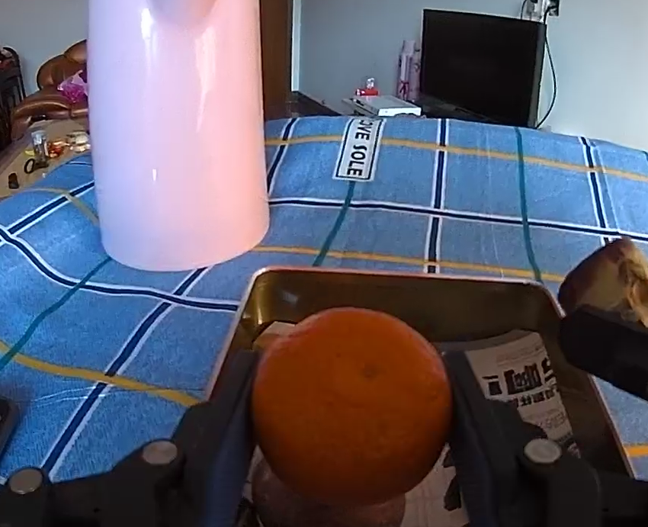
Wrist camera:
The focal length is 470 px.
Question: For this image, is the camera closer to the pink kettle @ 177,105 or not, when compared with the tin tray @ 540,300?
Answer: No

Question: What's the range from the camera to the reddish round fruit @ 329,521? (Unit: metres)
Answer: About 0.120 metres

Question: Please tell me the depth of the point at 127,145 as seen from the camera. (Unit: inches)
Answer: About 11.0 inches

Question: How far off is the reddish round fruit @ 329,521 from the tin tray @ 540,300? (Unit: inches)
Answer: About 6.1 inches

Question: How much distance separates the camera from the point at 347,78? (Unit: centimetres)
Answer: About 334.7 centimetres

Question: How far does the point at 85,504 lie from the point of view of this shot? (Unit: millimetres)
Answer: About 68 millimetres

